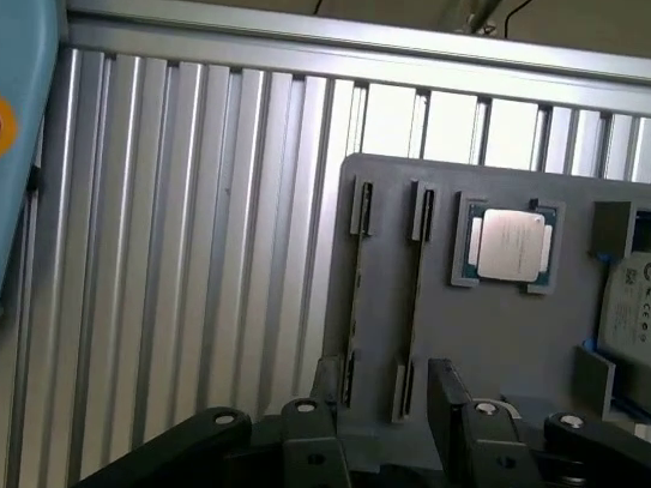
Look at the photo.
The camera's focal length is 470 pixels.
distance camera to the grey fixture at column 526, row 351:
0.298 m
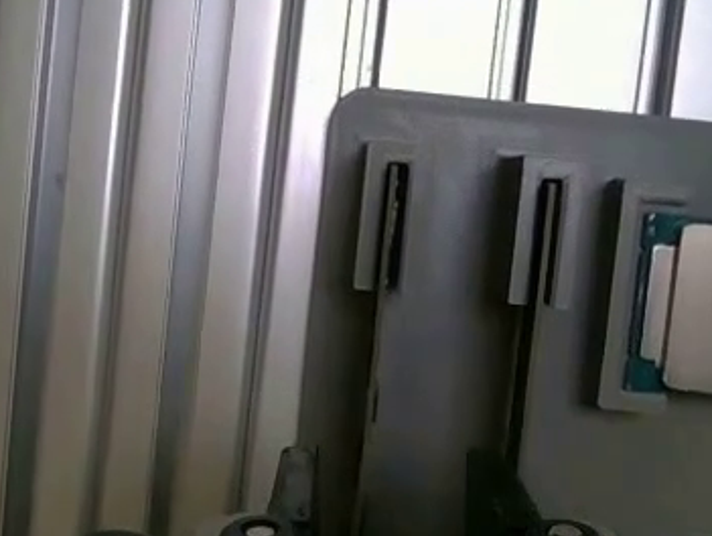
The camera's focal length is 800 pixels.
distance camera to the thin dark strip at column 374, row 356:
0.187 m
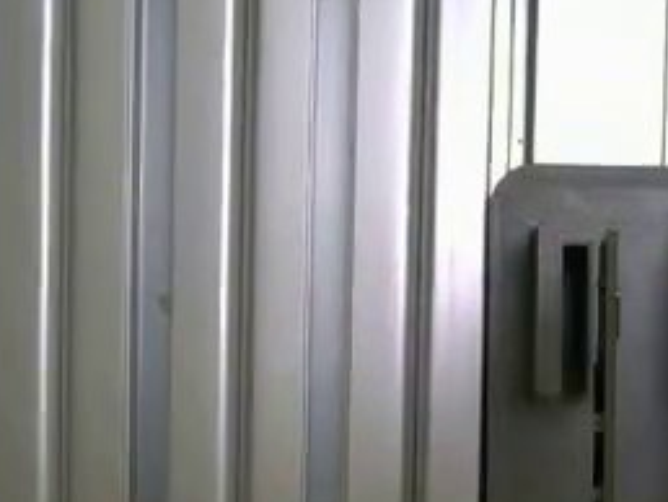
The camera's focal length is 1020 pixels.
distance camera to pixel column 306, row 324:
0.235 m
